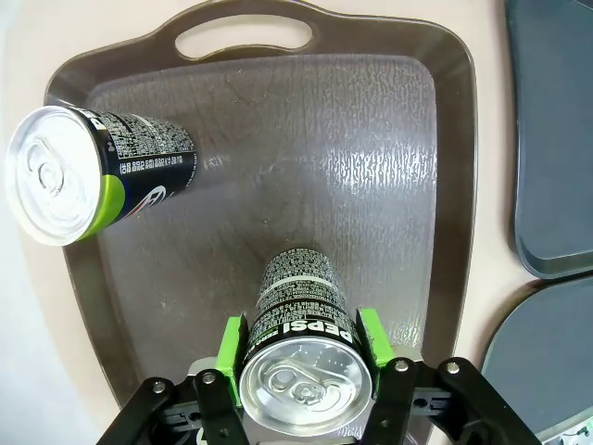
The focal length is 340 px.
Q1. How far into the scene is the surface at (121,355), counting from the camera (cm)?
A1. The camera is separated from the surface at (121,355) by 24.8 cm.

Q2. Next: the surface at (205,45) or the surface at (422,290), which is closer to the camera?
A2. Measured from the camera, the closer of the surface at (205,45) and the surface at (422,290) is the surface at (205,45).

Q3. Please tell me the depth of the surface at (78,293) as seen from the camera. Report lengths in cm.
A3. Looking through the camera, the surface at (78,293) is about 21.3 cm away.

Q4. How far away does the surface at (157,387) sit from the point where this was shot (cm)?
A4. By my estimate, the surface at (157,387) is 9.3 cm from the camera.

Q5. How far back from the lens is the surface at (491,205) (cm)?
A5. The depth of the surface at (491,205) is 22.1 cm.

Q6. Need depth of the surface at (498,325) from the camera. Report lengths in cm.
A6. The camera is separated from the surface at (498,325) by 24.8 cm.

